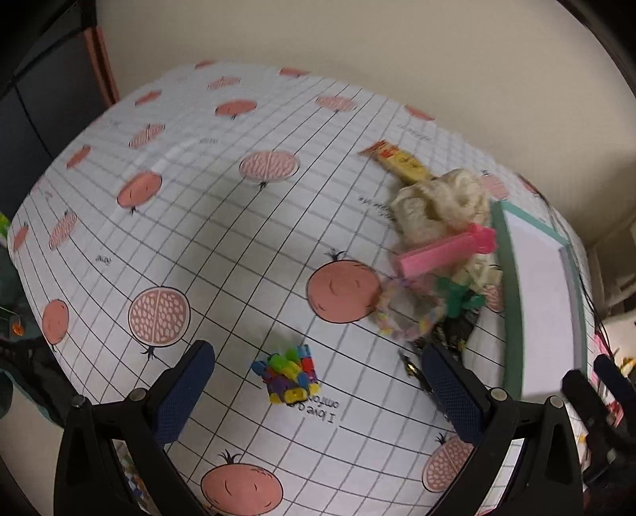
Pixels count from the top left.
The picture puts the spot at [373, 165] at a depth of 11.6 inches.
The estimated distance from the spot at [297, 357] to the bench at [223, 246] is 5.1 inches.
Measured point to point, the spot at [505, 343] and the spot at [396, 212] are 8.0 inches apart.
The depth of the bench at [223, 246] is 8.9 inches.
